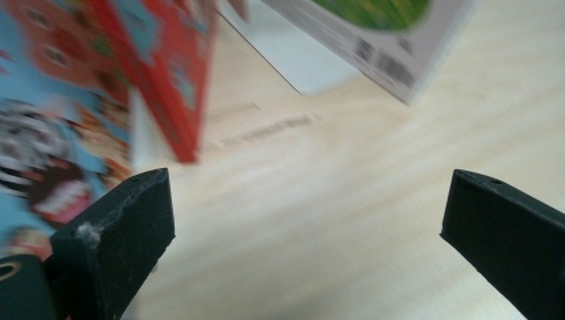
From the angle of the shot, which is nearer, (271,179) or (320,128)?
(271,179)

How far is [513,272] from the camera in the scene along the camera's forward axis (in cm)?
6.5

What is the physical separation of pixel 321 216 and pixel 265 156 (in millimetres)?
51

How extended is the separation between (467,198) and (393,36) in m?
0.159

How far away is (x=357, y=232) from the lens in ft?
0.519

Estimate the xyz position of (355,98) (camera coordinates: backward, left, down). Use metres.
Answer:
(-0.219, -0.055, -0.047)

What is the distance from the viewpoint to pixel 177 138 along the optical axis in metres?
0.156

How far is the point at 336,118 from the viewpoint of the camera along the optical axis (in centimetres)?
20.6

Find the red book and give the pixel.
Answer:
[167, 66]

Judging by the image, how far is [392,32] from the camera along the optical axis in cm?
20.0

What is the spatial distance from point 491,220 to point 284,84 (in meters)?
0.174

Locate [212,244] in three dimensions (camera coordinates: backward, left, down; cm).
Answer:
(-14.8, 3.6, 4.3)

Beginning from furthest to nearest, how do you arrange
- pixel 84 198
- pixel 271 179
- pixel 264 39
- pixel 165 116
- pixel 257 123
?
pixel 264 39, pixel 257 123, pixel 271 179, pixel 165 116, pixel 84 198

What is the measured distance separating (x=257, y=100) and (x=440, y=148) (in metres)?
0.131

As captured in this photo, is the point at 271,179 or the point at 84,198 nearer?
the point at 84,198

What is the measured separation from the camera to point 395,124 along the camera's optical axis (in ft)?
0.679

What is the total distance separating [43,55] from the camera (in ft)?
0.405

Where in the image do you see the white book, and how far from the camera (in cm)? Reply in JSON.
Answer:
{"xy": [373, 34], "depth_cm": 20.9}

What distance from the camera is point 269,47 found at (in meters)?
0.246
